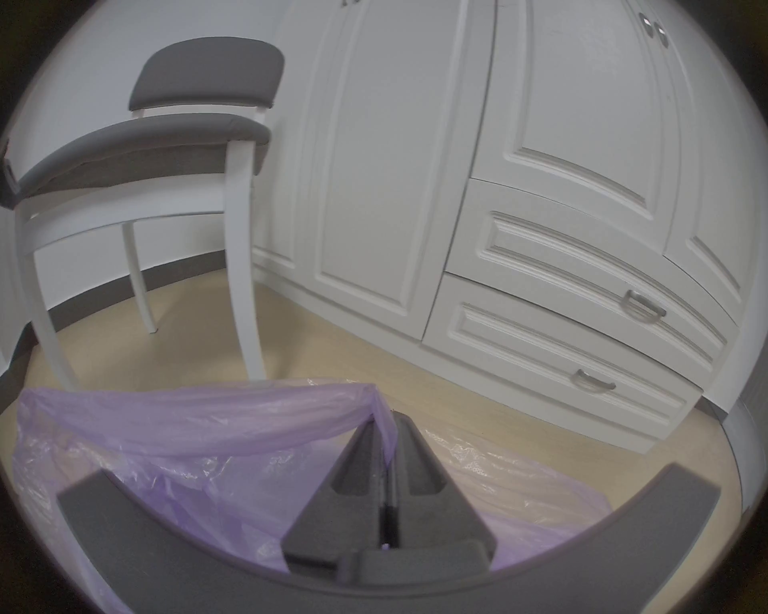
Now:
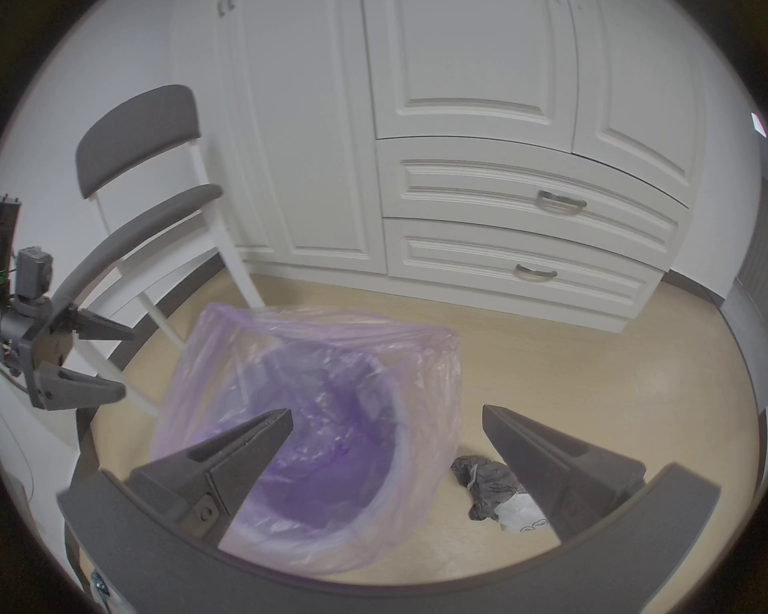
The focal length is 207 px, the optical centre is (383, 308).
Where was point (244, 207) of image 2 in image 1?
[282, 207]
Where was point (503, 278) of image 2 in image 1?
[558, 381]
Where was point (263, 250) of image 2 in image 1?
[284, 262]
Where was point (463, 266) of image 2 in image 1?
[518, 357]
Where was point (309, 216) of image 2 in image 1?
[353, 242]
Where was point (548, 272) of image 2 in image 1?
[606, 382]
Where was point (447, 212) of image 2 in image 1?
[523, 288]
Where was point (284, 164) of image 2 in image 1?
[347, 173]
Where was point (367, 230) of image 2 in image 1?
[417, 280]
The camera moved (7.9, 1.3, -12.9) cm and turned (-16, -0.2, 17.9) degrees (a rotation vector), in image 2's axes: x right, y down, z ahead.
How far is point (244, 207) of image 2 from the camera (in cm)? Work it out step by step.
In image 1: (282, 207)
Lens distortion: too large to triangulate
Estimated depth ~ 61.0 cm
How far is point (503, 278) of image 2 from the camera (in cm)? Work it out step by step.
In image 1: (558, 381)
Lens distortion: too large to triangulate
Estimated depth ~ 49.0 cm
